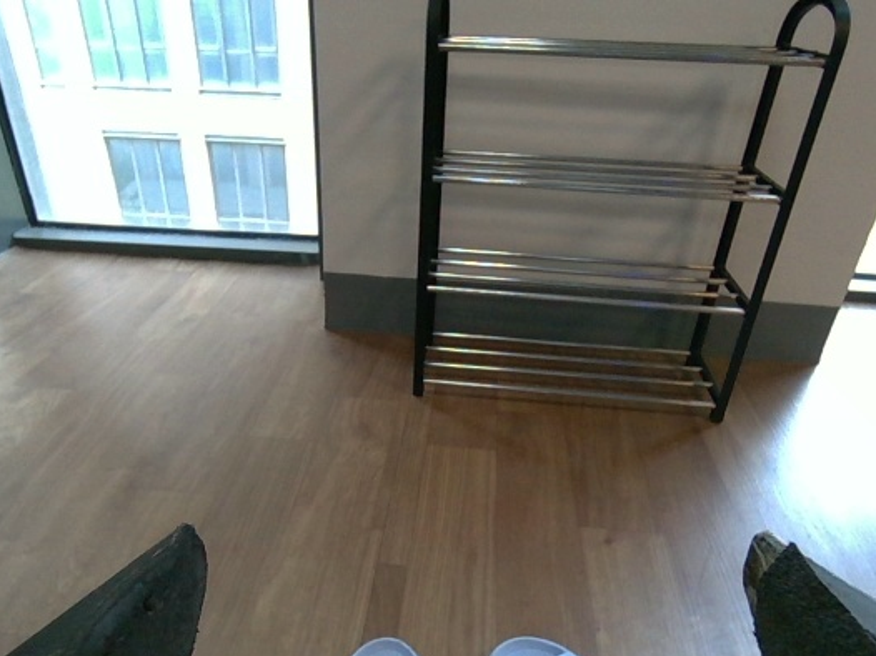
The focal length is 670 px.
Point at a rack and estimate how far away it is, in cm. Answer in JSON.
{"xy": [452, 358], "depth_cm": 120.1}
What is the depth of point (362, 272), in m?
1.24
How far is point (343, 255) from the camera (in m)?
1.24
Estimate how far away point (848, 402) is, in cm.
107.5
